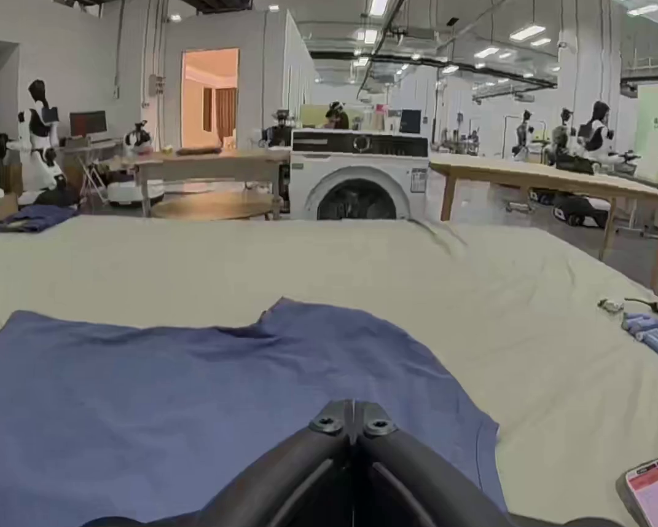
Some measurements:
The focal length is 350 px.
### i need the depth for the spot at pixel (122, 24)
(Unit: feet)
14.7

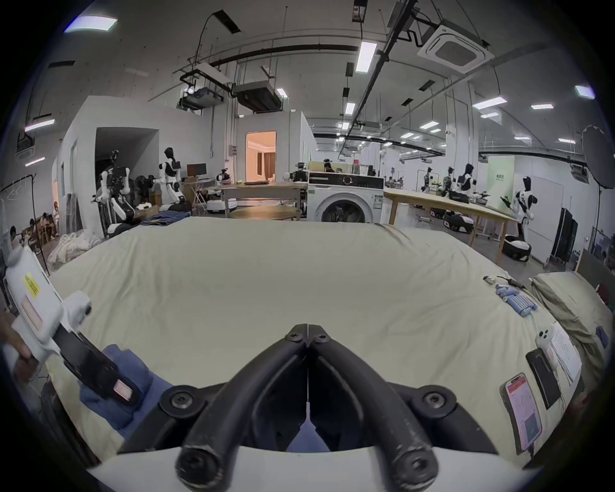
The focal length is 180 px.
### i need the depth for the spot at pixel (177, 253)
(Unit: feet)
1.8

